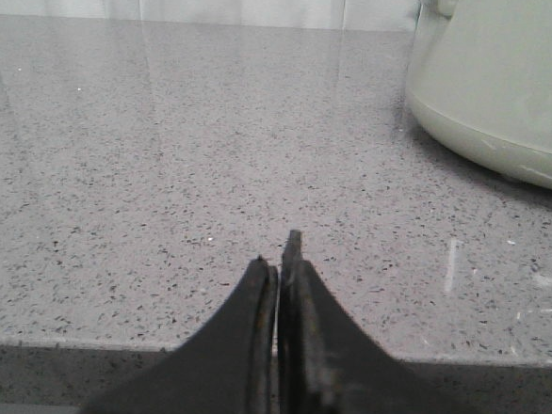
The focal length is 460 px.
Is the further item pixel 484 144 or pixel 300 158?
pixel 300 158

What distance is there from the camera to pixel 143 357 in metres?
0.18

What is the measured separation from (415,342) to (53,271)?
164 mm

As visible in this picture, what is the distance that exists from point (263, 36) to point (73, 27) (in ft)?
0.93

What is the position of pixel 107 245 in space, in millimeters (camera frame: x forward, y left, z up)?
(237, 85, -19)

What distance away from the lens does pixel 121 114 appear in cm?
39.1

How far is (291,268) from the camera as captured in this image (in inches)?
4.54

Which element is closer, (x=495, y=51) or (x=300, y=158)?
(x=495, y=51)

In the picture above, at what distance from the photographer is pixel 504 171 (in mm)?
284

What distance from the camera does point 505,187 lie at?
0.972 ft

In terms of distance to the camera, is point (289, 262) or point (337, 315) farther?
point (289, 262)

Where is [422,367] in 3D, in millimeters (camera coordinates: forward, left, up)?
(180, -56, -61)

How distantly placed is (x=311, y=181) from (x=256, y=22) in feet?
1.70

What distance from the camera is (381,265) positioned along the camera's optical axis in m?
0.23

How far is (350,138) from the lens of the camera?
360mm

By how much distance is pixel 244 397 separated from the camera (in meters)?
0.06

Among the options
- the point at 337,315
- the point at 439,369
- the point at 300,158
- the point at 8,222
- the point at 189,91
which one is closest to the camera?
the point at 337,315

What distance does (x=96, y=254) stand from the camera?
0.758ft

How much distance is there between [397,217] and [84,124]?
0.26 metres

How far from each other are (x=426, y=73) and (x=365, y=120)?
3.41 inches

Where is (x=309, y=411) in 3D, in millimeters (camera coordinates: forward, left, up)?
(67, -5, -29)

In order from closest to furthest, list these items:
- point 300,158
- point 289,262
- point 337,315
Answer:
point 337,315, point 289,262, point 300,158

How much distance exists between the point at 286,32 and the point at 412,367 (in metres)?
0.62
